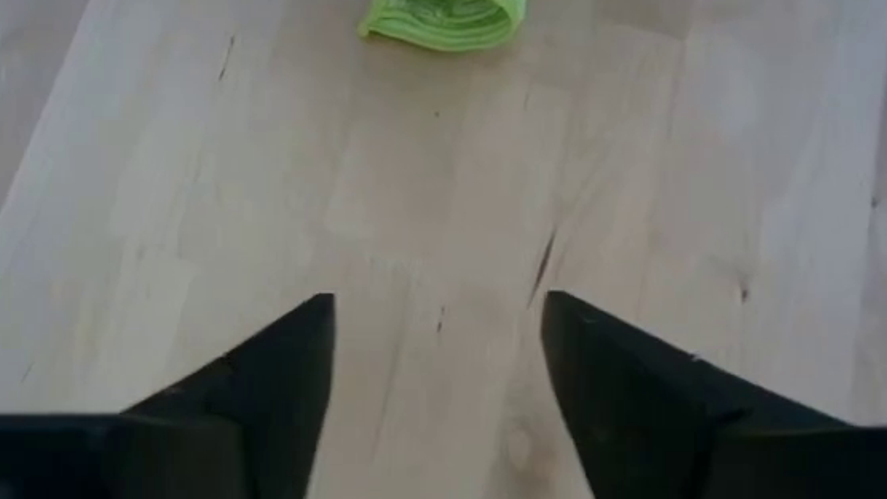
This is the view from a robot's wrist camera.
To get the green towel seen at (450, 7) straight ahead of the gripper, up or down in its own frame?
Up.
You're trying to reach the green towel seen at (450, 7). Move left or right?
Right.
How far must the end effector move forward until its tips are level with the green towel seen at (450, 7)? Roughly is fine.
~15 cm.
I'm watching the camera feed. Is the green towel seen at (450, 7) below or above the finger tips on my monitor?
Above.
